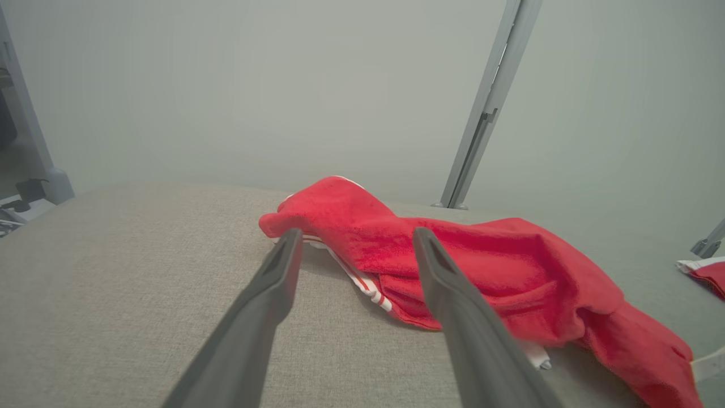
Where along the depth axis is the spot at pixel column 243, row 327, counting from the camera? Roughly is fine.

~6 centimetres

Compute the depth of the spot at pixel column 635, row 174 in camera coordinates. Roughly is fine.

~77 centimetres

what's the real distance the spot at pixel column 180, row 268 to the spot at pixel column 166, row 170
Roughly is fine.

~51 centimetres

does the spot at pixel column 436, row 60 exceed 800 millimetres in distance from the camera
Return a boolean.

false

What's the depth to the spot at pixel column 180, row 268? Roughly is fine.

~25 centimetres

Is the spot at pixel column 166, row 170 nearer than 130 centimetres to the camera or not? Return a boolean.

true

